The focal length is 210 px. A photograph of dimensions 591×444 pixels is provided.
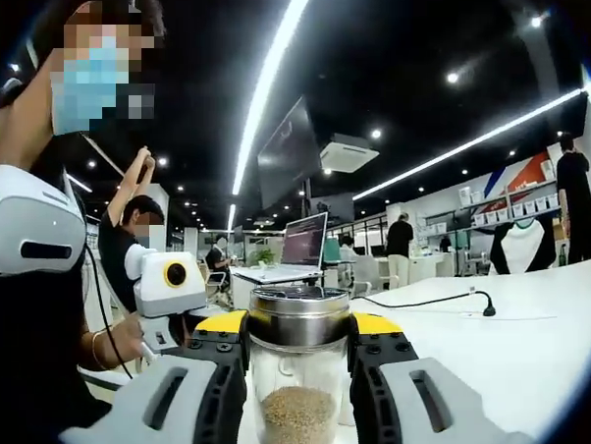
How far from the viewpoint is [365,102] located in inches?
96.56

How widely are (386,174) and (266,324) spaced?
507.3cm

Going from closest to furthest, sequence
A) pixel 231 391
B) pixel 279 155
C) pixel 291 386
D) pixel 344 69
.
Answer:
1. pixel 231 391
2. pixel 291 386
3. pixel 279 155
4. pixel 344 69

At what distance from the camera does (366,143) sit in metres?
3.045

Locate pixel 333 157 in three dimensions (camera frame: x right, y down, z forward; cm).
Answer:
(62.9, -107.6, 331.4)

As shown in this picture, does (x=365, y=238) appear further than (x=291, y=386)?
Yes

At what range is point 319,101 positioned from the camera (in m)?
2.499

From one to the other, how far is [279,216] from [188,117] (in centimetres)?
377.7

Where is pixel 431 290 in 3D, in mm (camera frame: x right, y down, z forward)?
(573, 290, 705)

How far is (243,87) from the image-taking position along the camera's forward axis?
7.058 feet

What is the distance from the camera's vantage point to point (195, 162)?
3.851 meters

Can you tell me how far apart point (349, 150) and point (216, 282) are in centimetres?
312.7

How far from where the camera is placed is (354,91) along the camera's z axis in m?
2.268

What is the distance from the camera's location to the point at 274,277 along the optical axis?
2.406ft

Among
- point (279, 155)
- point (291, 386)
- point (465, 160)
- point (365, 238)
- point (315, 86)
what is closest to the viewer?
point (291, 386)

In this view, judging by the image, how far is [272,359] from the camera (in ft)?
0.275

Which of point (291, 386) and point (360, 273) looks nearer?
point (291, 386)

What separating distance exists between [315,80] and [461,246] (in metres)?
3.529

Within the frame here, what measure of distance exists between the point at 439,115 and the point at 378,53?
162.6 centimetres

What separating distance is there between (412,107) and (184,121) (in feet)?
11.436

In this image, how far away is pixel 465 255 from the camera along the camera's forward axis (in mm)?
3207

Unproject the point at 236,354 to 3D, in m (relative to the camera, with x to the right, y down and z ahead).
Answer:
(-0.022, 0.049, 0.064)
